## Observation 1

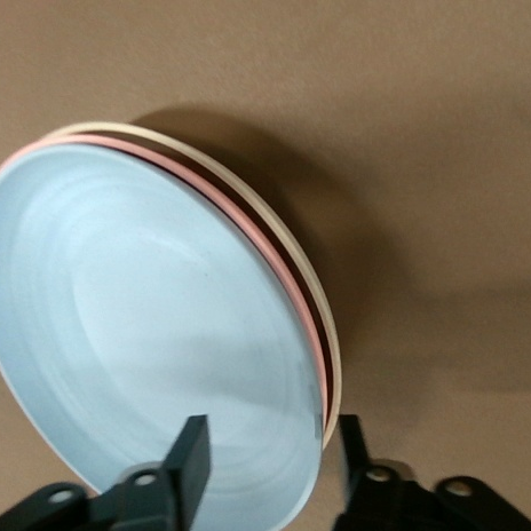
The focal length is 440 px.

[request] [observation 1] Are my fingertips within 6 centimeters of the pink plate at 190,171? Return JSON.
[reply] {"result": false}
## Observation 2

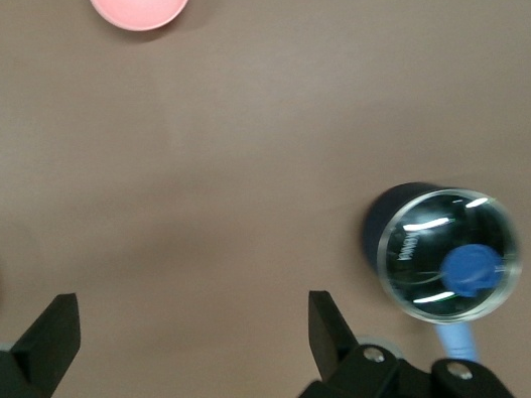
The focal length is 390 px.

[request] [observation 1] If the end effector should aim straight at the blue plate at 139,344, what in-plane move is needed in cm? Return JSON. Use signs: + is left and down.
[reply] {"left_cm": 7.2, "down_cm": -1.7}
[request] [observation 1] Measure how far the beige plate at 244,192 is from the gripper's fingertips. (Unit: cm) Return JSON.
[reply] {"result_cm": 9.1}
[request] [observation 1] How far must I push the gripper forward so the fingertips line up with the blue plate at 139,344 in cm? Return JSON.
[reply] {"result_cm": 6.8}
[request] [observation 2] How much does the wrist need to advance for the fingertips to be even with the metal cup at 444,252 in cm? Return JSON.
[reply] {"result_cm": 30.2}
